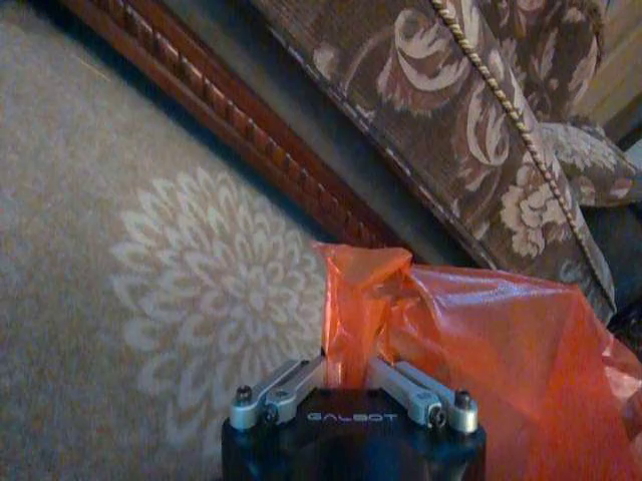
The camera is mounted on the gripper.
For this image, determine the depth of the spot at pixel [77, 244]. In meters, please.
0.388 m
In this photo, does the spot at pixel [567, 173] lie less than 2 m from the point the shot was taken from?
Yes
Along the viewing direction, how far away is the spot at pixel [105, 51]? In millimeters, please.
555 mm
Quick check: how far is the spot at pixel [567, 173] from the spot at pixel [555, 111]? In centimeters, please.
40.9 cm
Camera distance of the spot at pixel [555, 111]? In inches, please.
50.3 in
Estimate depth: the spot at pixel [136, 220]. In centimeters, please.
46.0 cm
